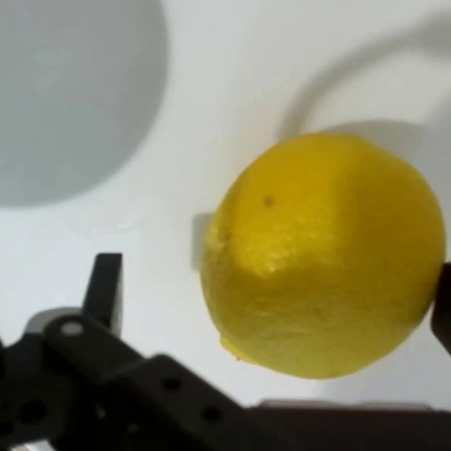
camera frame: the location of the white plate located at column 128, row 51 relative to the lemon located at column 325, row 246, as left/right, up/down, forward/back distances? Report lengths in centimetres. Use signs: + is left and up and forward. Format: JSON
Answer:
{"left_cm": 5.3, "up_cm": 5.7, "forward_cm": 2.6}
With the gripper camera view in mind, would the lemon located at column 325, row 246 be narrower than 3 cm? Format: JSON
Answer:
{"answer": false}
